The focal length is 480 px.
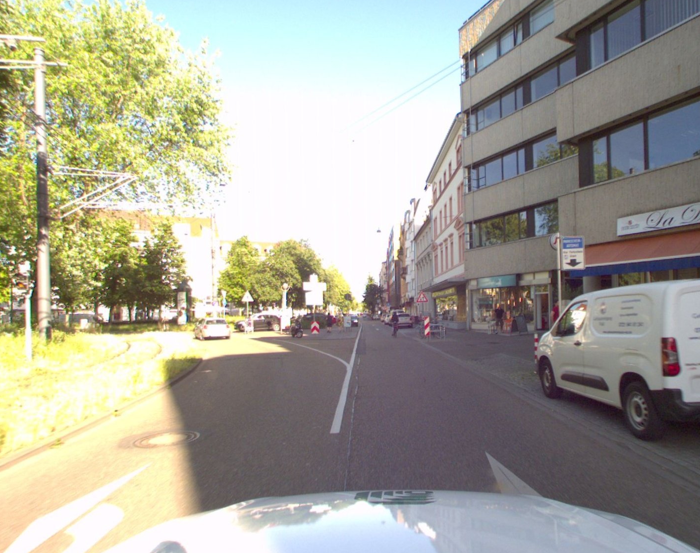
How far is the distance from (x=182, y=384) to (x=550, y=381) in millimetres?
7872

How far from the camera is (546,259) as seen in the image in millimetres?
26652

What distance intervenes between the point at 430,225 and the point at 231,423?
48515mm

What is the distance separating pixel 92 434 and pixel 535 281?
2552cm

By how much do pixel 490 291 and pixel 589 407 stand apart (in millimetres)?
27042

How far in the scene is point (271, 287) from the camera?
170ft

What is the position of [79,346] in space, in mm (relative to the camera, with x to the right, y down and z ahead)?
(-10631, 2772, 19834)

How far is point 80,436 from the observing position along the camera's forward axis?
656 cm

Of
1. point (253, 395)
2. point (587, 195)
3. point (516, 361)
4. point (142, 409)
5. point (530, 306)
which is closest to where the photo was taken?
point (142, 409)

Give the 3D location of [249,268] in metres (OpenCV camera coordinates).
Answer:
(-10.86, -0.73, 54.47)

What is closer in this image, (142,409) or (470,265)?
(142,409)

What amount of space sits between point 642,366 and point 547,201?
2442 cm

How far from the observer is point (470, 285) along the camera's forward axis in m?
33.1

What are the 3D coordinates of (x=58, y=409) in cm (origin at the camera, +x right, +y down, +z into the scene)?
(-391, 179, 674)

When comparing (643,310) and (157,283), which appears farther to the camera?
(157,283)

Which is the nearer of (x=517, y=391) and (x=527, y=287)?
(x=517, y=391)

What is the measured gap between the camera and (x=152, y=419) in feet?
23.9

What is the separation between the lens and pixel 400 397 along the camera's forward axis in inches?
325

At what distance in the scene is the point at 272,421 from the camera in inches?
266

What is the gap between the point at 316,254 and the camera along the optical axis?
61.6 metres

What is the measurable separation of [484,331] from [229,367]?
1982 cm

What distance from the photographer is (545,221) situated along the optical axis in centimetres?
2874

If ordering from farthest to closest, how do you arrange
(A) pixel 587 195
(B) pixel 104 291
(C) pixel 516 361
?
(B) pixel 104 291
(A) pixel 587 195
(C) pixel 516 361
